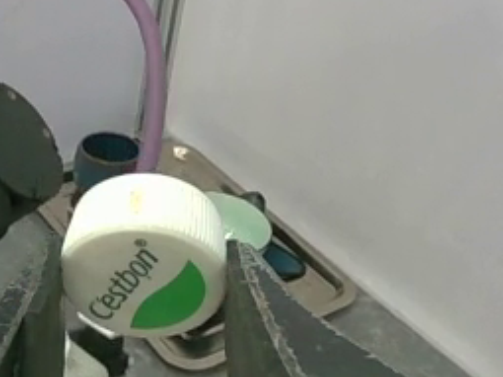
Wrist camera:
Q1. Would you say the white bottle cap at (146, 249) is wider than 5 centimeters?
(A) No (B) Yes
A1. (A)

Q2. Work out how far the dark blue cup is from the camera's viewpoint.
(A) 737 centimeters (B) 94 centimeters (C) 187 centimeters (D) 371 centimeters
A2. (B)

